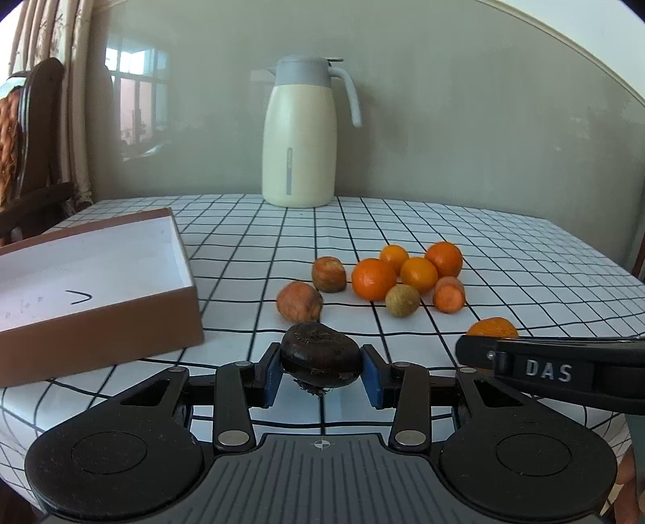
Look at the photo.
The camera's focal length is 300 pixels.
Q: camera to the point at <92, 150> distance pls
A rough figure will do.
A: Depth: 543 mm.
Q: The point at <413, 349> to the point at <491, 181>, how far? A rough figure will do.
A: Somewhere around 608 mm.
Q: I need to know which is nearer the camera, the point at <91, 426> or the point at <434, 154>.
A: Pretty sure it's the point at <91, 426>.
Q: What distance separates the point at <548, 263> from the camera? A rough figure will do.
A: The depth is 371 mm.
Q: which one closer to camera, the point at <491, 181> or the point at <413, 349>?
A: Pretty sure it's the point at <413, 349>.
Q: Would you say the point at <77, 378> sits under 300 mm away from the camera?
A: Yes.
